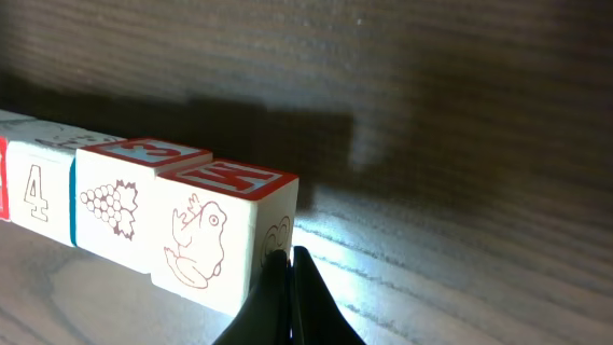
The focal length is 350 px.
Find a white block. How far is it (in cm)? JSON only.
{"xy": [120, 166], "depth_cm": 9.3}
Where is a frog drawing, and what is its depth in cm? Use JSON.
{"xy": [194, 253], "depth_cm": 8.4}
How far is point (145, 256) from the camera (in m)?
0.092
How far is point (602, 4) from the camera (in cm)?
9.0
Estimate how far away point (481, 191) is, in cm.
10.6
